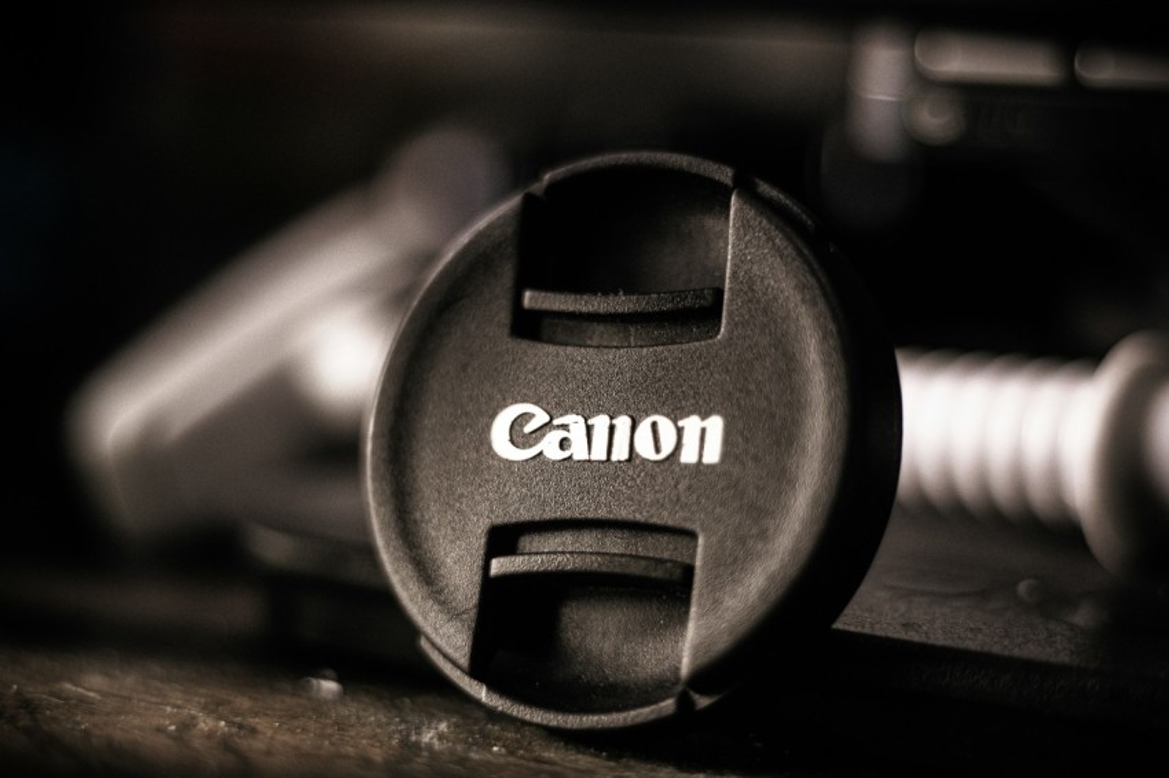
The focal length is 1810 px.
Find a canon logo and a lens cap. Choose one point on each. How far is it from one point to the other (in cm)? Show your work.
Canon logo: at (604, 436), depth ~ 19.2 cm
Lens cap: at (633, 443), depth ~ 19.1 cm
Gap across the image ~ 0.3 cm
Depth gap = 19.2 - 19.1 = 0.1 cm
Total distance = sqrt(gap across the image**2 + depth gap**2) = sqrt(0.3**2 + 0.1**2) = 0.3 cm
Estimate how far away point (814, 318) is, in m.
0.19
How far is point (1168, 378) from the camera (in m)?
0.23
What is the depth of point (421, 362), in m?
0.21
